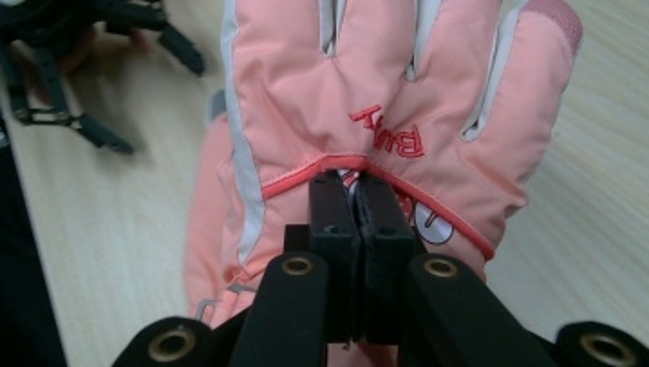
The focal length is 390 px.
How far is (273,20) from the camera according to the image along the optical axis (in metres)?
0.097

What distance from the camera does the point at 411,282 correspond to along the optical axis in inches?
2.69

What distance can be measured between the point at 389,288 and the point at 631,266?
0.205 meters

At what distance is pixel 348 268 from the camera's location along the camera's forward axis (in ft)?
0.252

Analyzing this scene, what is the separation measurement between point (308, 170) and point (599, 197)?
20.7 cm

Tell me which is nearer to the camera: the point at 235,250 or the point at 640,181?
the point at 235,250

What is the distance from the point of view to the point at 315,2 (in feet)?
0.329

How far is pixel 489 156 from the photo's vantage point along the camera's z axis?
0.105 metres

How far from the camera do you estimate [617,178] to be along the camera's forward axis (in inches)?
9.29

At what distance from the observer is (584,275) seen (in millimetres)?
215

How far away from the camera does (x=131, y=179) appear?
0.270 m

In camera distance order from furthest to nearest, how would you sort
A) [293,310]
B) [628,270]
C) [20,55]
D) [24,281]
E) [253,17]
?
[24,281] > [20,55] > [628,270] > [253,17] > [293,310]

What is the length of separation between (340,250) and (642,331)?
208 millimetres

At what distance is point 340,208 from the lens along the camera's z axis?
0.281 ft

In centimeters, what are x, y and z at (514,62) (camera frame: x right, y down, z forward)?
(5.0, -3.2, 10.4)

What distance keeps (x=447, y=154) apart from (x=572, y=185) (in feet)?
0.563

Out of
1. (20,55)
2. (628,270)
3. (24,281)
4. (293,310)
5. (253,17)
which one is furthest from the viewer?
(24,281)

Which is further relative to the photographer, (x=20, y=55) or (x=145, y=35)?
(x=145, y=35)

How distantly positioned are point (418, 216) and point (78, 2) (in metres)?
0.269

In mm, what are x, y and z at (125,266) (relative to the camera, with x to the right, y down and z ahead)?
(-126, 53, 244)

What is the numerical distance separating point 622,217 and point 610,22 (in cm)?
15.0

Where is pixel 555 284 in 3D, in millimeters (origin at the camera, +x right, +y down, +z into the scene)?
(123, 54, 215)

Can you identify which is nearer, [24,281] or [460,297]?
[460,297]
